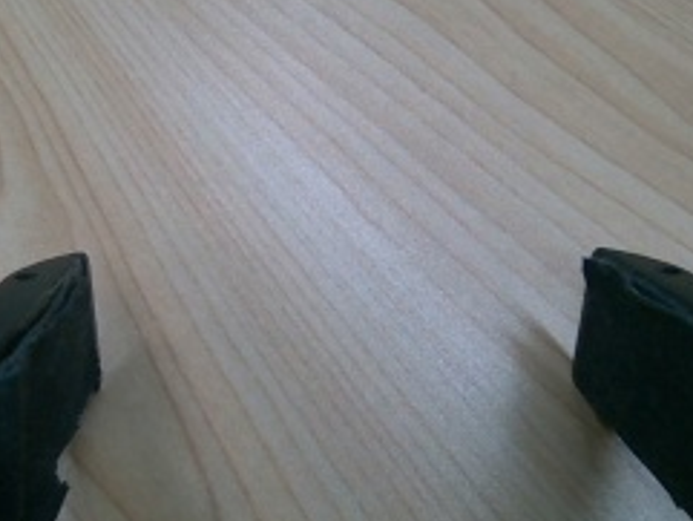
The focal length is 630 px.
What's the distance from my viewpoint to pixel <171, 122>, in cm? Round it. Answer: 12
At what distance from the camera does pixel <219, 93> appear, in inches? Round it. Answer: 5
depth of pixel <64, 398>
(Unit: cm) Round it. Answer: 7
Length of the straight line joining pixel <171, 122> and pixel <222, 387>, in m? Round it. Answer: 0.06
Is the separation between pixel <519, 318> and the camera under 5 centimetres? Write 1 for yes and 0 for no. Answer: 0
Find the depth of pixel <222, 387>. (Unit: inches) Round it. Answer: 4
